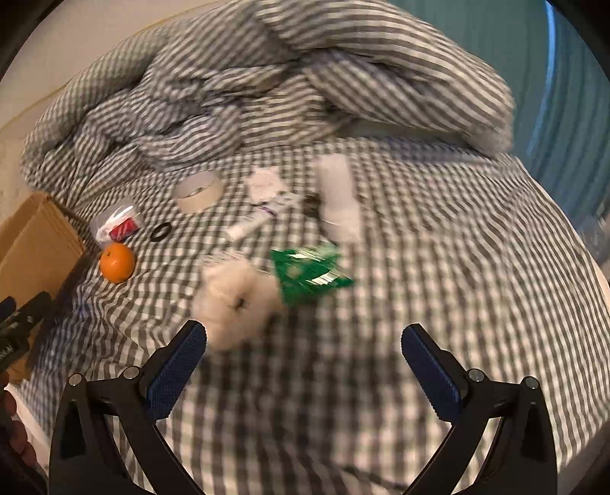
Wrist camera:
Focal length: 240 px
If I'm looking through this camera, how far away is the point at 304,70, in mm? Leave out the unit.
315
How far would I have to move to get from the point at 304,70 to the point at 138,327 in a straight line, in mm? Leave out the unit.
456
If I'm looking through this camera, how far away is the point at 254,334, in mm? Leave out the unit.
190
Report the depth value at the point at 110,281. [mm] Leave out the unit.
242
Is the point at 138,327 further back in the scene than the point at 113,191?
No.
